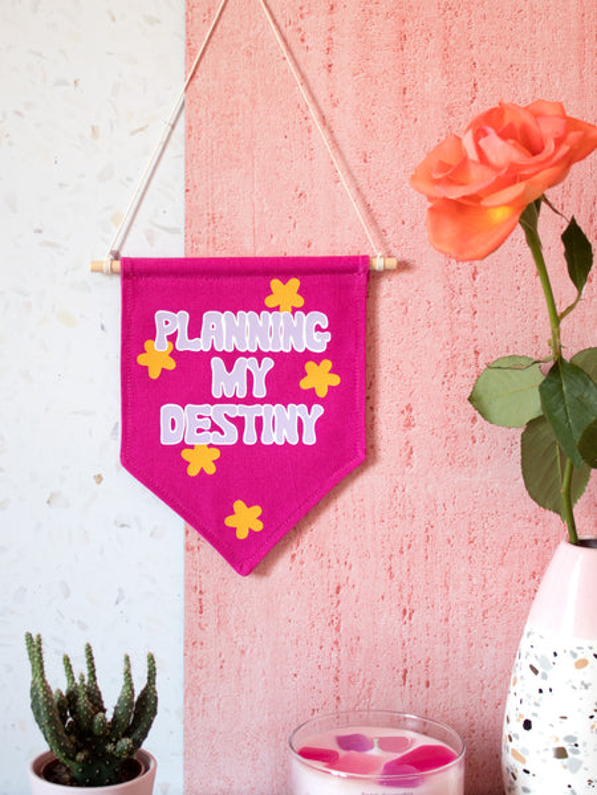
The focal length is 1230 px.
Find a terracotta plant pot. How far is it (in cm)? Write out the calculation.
Location: (110, 790)
Edges: (29, 779), (154, 778)
Size in pixels = √((154 − 29)² + (779 − 778)²) = 125 px
Physical size ≈ 6.7 cm
Distance from the camera = focal length × physical size / size in pixels = 1230 × 6.7 / 125 = 65.9 cm
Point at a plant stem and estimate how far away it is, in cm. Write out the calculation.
Location: (555, 345)
Edges: (533, 202), (576, 541)
Size in pixels = √((576 − 533)² + (541 − 202)²) = 342 px
Physical size ≈ 18.5 cm
Distance from the camera = focal length × physical size / size in pixels = 1230 × 18.5 / 342 = 66.5 cm
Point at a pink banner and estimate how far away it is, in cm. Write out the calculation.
Location: (243, 390)
Edges: (232, 565), (251, 260)
Size in pixels = √((251 − 232)² + (565 − 260)²) = 306 px
Physical size ≈ 19.2 cm
Distance from the camera = focal length × physical size / size in pixels = 1230 × 19.2 / 306 = 77.2 cm
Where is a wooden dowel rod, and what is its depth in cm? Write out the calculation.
Location: (116, 265)
Edges: (92, 265), (397, 263)
Size in pixels = √((397 − 92)² + (265 − 263)²) = 305 px
Physical size ≈ 19.1 cm
Distance from the camera = focal length × physical size / size in pixels = 1230 × 19.1 / 305 = 77.0 cm
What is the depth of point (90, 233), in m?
0.782
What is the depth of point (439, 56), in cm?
78.4
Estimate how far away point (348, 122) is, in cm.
78.2
